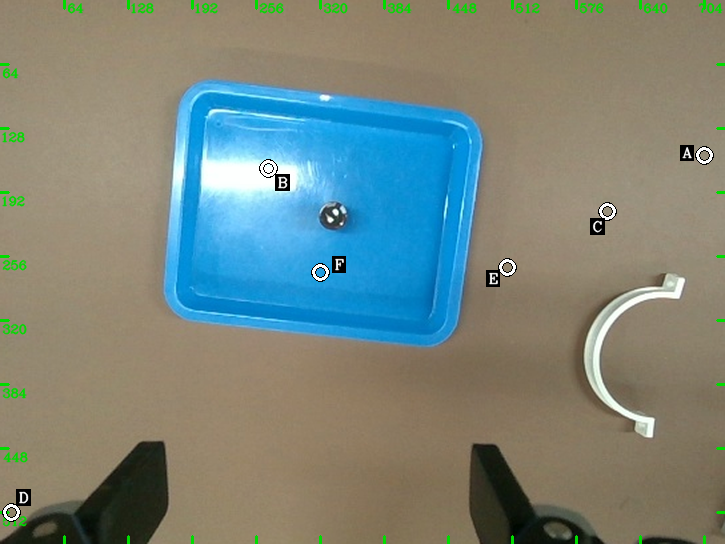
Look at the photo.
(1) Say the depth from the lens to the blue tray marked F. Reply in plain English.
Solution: 0.605 m.
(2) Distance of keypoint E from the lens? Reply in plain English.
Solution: I'd estimate 0.618 m.
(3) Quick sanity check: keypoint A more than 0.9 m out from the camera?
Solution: Nope
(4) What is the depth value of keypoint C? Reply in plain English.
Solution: Around 0.618 m.
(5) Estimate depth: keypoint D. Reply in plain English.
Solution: Close to 0.612 m.
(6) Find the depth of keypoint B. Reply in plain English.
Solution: I'd estimate 0.590 m.
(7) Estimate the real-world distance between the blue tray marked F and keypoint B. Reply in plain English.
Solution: Straight line: 0.133 m.
